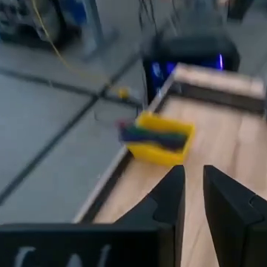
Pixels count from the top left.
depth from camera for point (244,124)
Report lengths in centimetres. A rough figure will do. 66 centimetres
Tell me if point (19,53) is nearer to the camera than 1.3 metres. no
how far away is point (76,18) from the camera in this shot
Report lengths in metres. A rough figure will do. 3.35 metres
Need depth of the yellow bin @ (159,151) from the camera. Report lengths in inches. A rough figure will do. 22 inches
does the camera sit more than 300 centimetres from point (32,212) no
